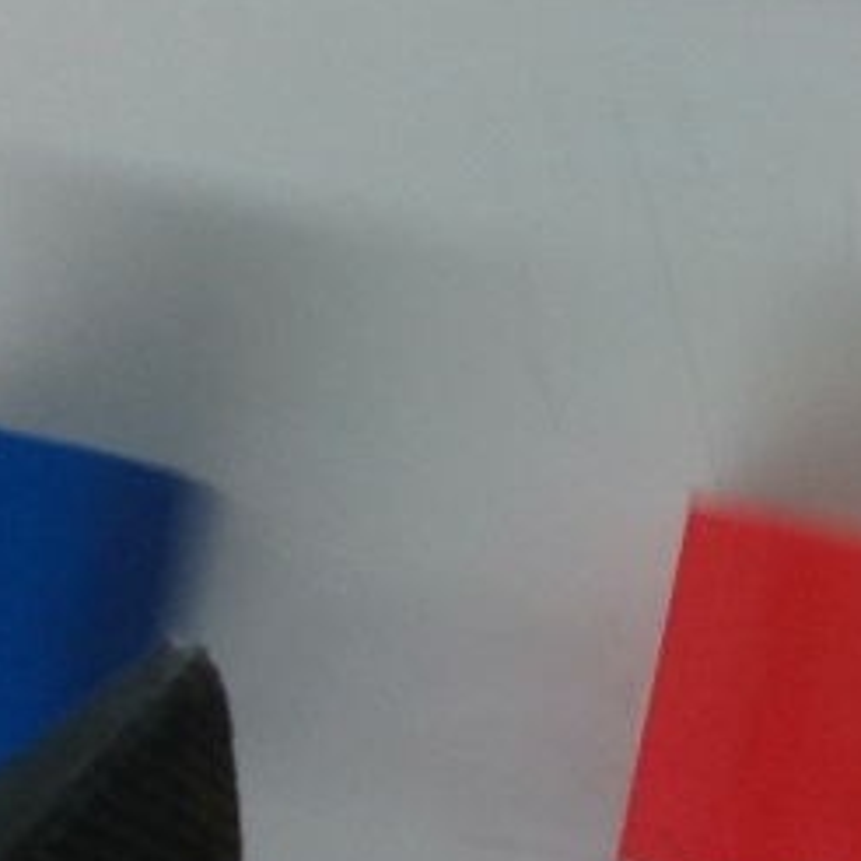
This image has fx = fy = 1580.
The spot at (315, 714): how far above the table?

About 0 mm.

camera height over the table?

About 248 mm.

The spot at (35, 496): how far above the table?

About 40 mm.

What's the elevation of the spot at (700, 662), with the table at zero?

About 36 mm.

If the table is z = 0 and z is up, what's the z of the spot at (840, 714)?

About 37 mm.

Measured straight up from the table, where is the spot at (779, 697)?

About 37 mm.

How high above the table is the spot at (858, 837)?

About 37 mm.

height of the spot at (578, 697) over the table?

About 0 mm.

